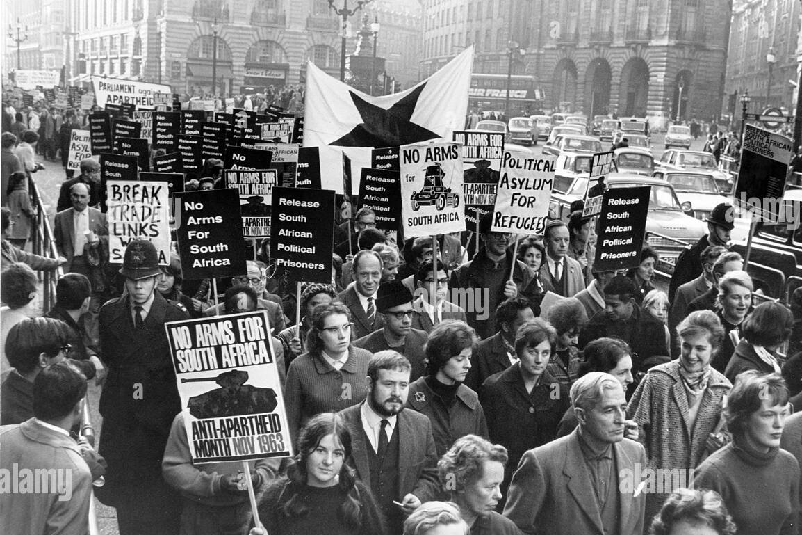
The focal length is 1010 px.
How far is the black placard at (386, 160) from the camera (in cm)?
1018.0
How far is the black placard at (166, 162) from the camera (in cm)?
1293.0
